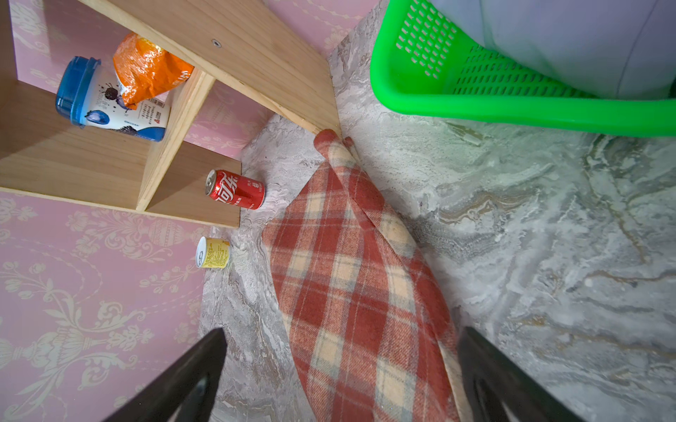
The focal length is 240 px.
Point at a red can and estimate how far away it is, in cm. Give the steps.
Location: (231, 188)
Endpoints: (231, 203), (239, 175)
Apparent span = √((239 - 231)² + (203 - 175)²) = 29 px
Actual span ≈ 6.1 cm
Depth = focal length × actual span / apparent span = 240 × 6.1 / 29 = 50.5 cm
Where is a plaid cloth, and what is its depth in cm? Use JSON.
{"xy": [367, 317], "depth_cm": 28.1}
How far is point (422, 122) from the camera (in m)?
0.305
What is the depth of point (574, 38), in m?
0.153
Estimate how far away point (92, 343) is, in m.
0.576
